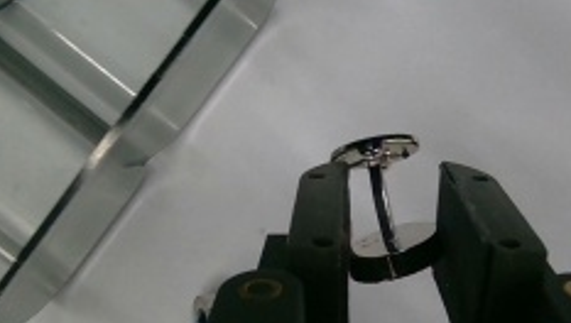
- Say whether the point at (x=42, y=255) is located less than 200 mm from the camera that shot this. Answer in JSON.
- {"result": true}
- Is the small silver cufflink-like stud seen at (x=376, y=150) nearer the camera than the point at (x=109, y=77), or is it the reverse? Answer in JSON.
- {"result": "small silver cufflink-like stud seen at (x=376, y=150)"}
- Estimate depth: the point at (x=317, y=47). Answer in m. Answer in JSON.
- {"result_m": 0.152}
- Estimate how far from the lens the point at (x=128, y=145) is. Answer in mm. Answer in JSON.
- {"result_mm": 128}
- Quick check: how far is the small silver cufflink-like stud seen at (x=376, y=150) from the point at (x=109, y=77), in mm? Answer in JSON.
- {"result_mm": 90}
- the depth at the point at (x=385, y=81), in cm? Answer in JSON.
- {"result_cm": 15.1}
